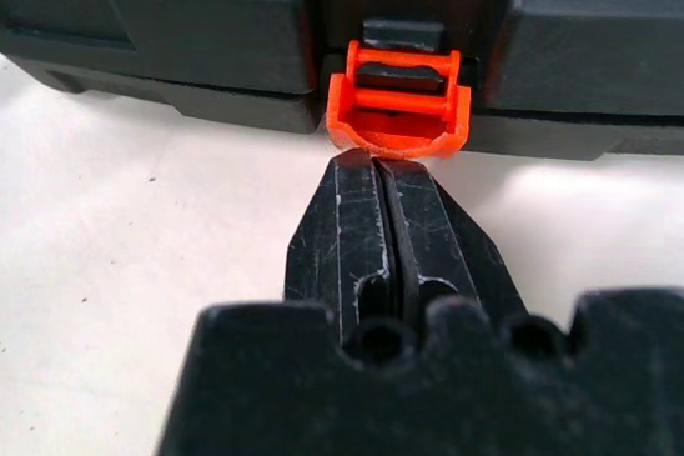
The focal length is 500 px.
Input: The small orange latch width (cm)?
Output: 3.0 centimeters
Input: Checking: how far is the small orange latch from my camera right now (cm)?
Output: 10.3 centimeters
